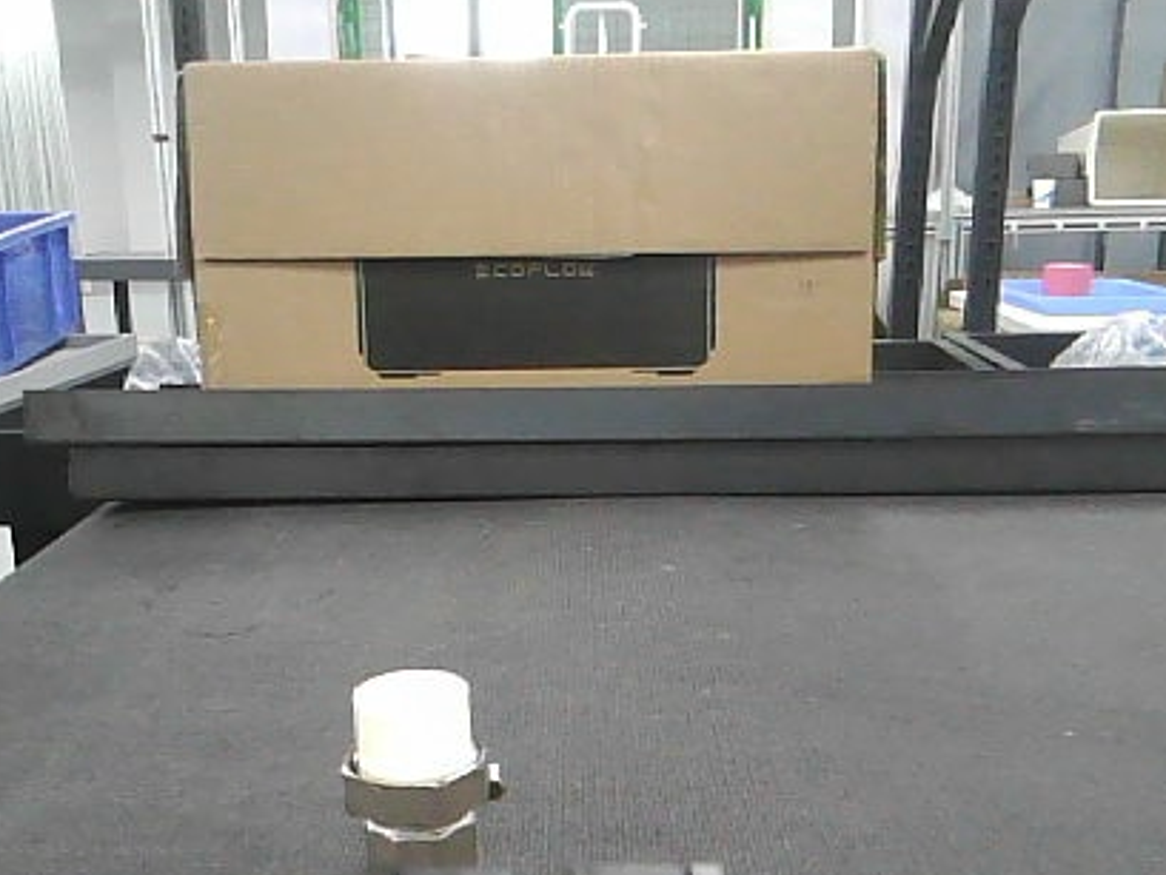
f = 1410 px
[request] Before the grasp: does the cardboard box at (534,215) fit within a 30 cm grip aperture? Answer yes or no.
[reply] Yes
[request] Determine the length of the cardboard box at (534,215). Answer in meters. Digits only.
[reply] 0.443
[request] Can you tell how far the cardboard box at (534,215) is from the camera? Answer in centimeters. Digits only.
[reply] 89.3
